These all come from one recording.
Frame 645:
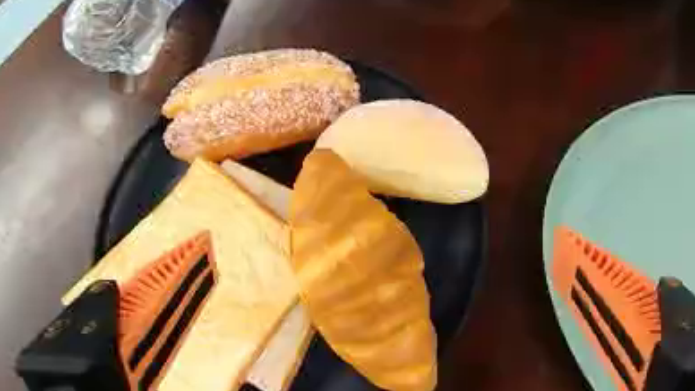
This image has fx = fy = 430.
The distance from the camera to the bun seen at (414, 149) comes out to 264 mm.
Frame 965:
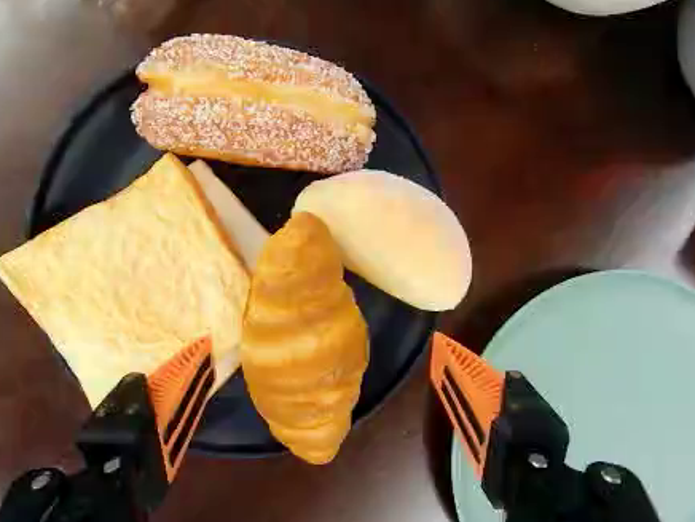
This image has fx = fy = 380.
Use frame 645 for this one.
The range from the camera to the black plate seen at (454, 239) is 285 mm.
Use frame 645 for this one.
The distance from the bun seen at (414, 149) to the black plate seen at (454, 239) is 70 mm.
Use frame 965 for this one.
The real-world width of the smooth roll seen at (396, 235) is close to 59 mm.
